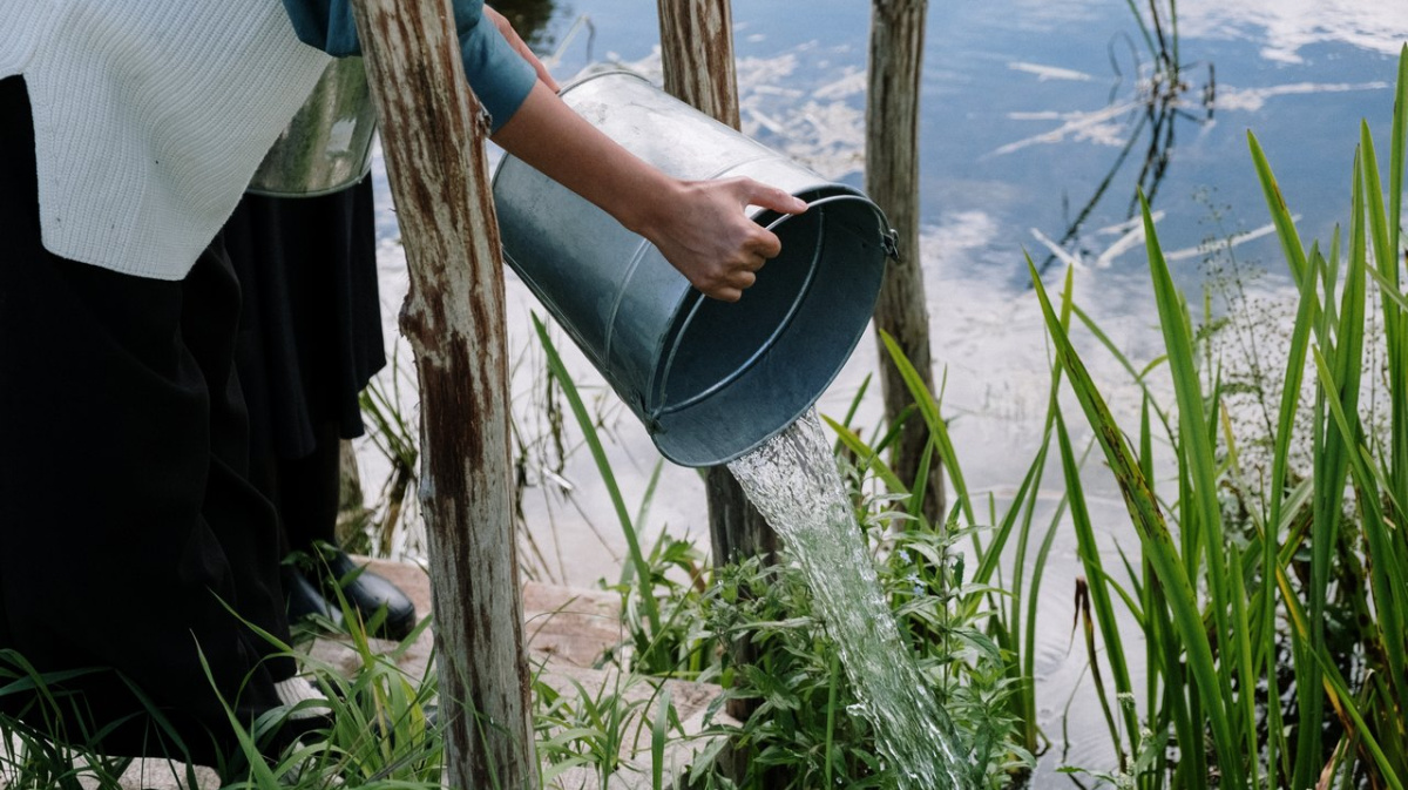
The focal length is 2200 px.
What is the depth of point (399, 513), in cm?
323.8
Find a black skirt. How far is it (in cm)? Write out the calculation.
Position in the image: (305, 315)
Opposite edges: (300, 456), (311, 198)
Span in pixels = sqrt((311 - 300)^2 + (456 - 198)^2) = 258 px
Real span ≈ 27.0 cm
Distance = focal length * real span / span in pixels = 2200 * 27.0 / 258 = 230.2 cm
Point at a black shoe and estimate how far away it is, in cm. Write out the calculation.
Position in the image: (371, 594)
Opposite edges: (322, 551), (410, 632)
Span in pixels = sqrt((410 - 322)^2 + (632 - 551)^2) = 120 px
Real span ≈ 13.7 cm
Distance = focal length * real span / span in pixels = 2200 * 13.7 / 120 = 251.2 cm
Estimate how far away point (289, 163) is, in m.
1.94
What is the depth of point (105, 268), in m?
1.78
